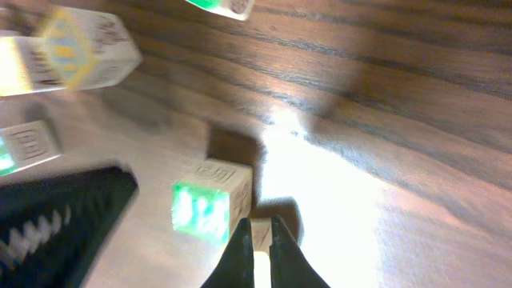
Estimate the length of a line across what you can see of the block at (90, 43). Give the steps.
Physical size ≈ 4.1 cm
Endpoints: (54, 66), (122, 24)
Size in pixels = sqrt((122 - 54)^2 + (66 - 24)^2) = 80 px
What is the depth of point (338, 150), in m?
0.122
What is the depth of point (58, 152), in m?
0.203
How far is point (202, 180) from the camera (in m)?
0.127
